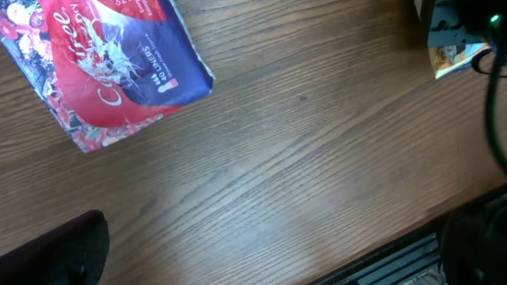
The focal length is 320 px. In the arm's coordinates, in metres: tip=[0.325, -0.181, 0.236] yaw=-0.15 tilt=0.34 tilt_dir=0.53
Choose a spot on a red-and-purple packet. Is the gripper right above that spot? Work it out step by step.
Red-and-purple packet: pixel (89, 30)
Spot straight below the gripper: (204, 92)
Error right in the picture ≈ -0.085 m
Error up in the picture ≈ 0.059 m
Picture right, in the arm's axes = (cos(yaw), sin(yaw)) = (cos(-0.15), sin(-0.15)) = (0.989, -0.149)
Picture up, in the arm's axes = (-sin(yaw), cos(yaw)) = (0.149, 0.989)
Move = error right × picture right + error up × picture up = -0.085 × (0.989, -0.149) + 0.059 × (0.149, 0.989) = (-0.075, 0.071) m
Target = tip + move = (0.325, -0.181) + (-0.075, 0.071) = (0.250, -0.110) m
Distance to move = √((-0.075)² + 0.071²) = 0.103 m
Lined up (within 0.02 m)? 0.103 ≥ 0.02, so no
